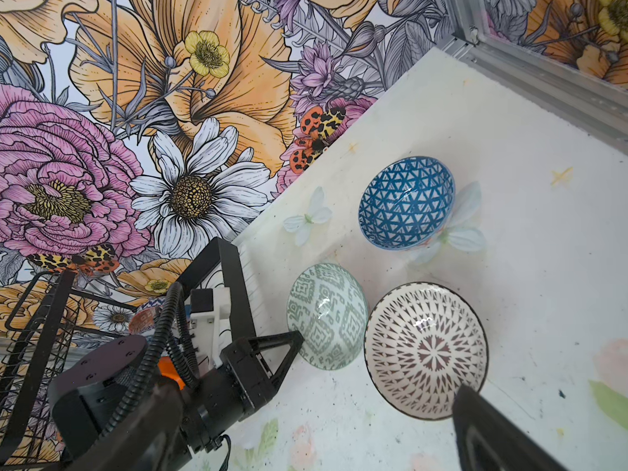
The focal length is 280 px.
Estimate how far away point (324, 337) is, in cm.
35.7
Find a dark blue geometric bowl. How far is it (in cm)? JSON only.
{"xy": [408, 196], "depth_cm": 38.0}
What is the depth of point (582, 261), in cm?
25.8
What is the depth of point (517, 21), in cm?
40.6
